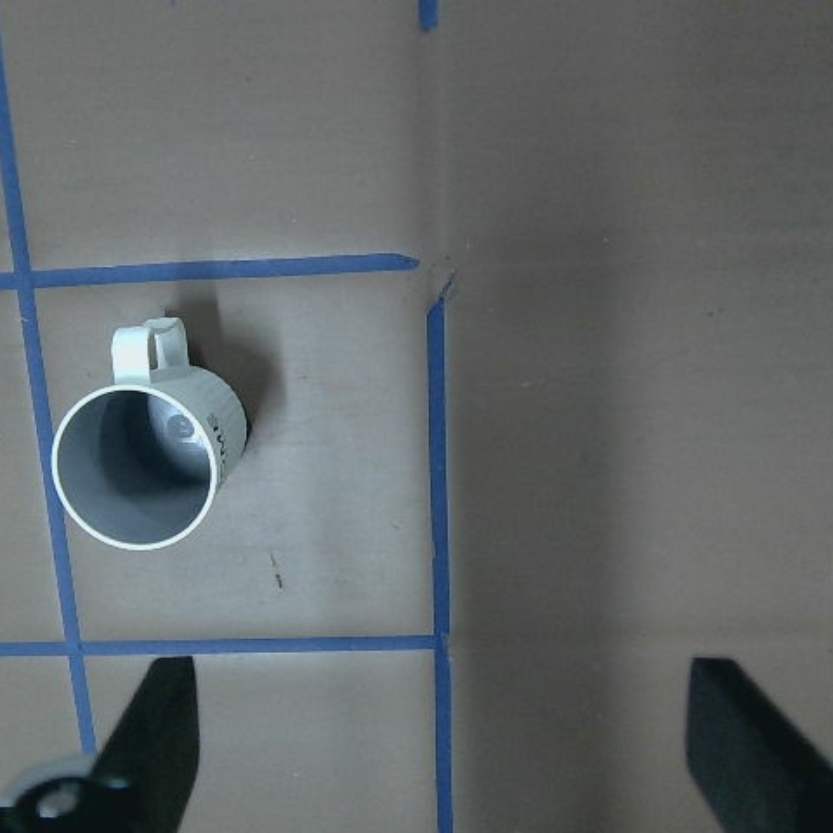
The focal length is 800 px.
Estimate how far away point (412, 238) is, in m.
0.46
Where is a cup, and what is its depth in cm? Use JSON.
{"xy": [148, 450], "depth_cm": 49.5}
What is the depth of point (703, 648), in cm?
50.2
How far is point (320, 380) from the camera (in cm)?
47.9
